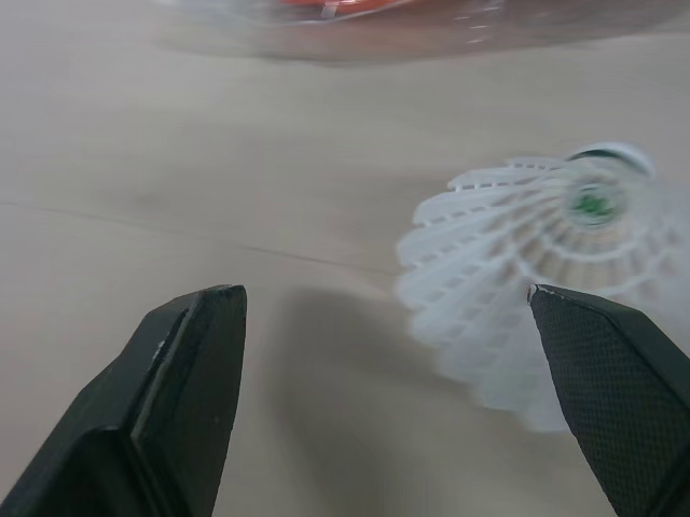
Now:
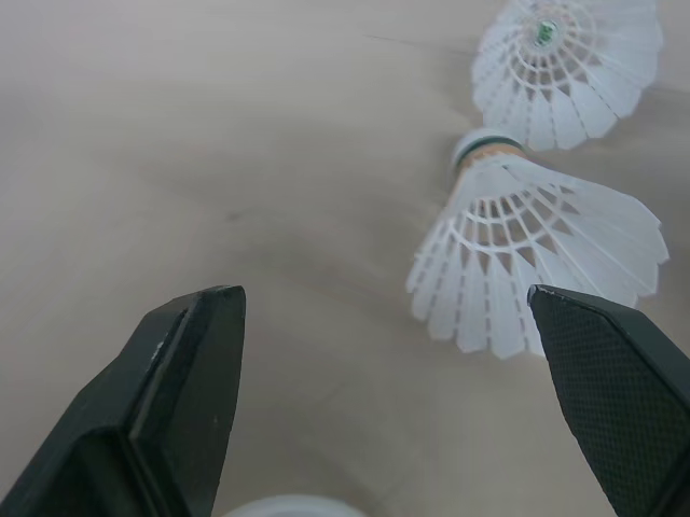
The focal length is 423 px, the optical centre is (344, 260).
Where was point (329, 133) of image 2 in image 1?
out of view
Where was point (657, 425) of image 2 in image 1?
on the gripper
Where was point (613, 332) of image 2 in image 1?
on the gripper
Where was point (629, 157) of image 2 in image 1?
out of view
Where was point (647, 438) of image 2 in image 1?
on the gripper
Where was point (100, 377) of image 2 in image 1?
on the gripper
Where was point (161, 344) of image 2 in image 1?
on the gripper
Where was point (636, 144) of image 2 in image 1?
out of view
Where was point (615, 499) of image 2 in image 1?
on the gripper
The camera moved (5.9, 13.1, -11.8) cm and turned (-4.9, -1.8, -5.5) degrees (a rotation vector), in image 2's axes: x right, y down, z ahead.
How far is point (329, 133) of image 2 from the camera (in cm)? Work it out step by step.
Same point in image 1: out of view, so can't triangulate
Depth by eye ≈ 17.9 cm
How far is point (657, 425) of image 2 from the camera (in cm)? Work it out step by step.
Same point in image 1: it moves with the camera, so can't triangulate
Depth by eye ≈ 6.1 cm
